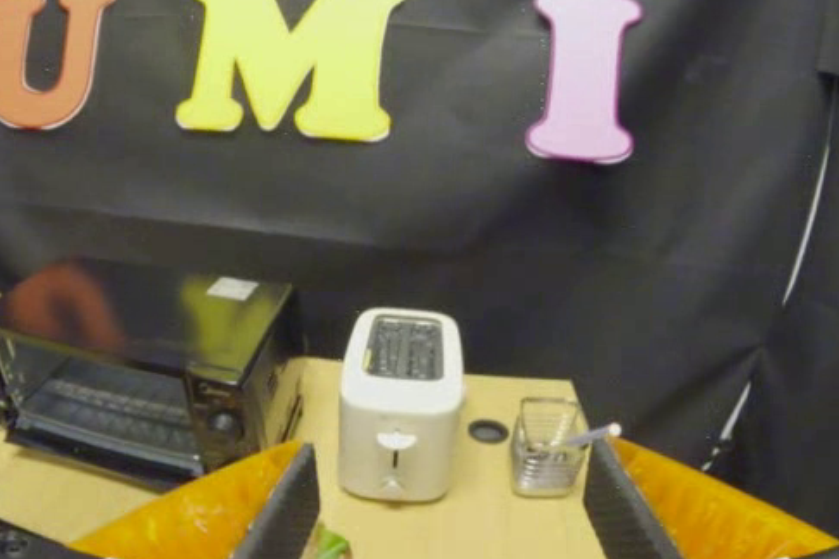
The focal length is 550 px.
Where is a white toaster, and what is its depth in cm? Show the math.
Location: (401, 392)
Edges: (340, 405), (460, 405)
Apparent size = 460 - 340 = 120 px
Actual size ≈ 11.5 cm
Depth = focal length * actual size / apparent size = 550 * 11.5 / 120 = 52.7 cm
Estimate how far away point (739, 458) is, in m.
0.89
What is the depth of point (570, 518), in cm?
51.9
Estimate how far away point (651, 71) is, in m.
0.77
